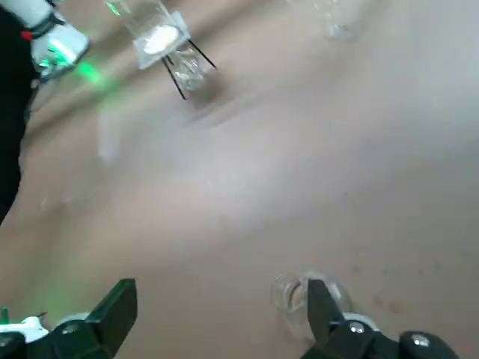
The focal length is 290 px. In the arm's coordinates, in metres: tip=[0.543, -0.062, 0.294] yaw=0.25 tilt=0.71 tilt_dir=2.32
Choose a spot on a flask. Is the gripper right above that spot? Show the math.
Flask: pixel (296, 293)
Where the gripper would land: (317, 314)
Offset right in the image ≈ -0.026 m
Offset up in the image ≈ 0.028 m
Image right, in the arm's axes = (cos(yaw), sin(yaw)) = (cos(0.25), sin(0.25)) = (0.969, 0.247)
Image up, in the arm's axes = (-sin(yaw), cos(yaw)) = (-0.247, 0.969)
Move = offset right * image right + offset up * image up = -0.026 * (0.969, 0.247) + 0.028 * (-0.247, 0.969) = (-0.032, 0.021) m
Goal = tip + move = (0.543, -0.062) + (-0.032, 0.021) = (0.511, -0.041) m
Length of the move = sqrt((-0.032)^2 + 0.021^2) = 0.038 m
Lined up (within 0.02 m)? 0.038 >= 0.02, so no
